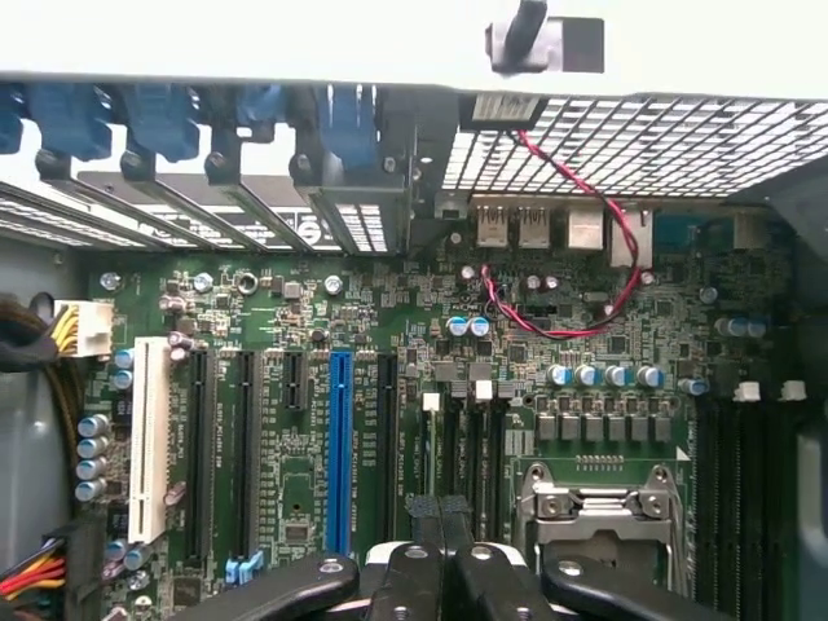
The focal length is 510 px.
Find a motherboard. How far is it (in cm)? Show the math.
Location: (286, 397)
Edges: (108, 419), (745, 413)
Span in the image = sqrt((745 - 108)^2 + (419 - 413)^2) = 637 px
Actual span ≈ 28.5 cm
Depth = focal length * actual span / span in the image = 510 * 28.5 / 637 = 22.8 cm
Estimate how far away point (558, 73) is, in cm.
8.3
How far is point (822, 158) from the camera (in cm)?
15.2
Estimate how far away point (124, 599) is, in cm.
22.5
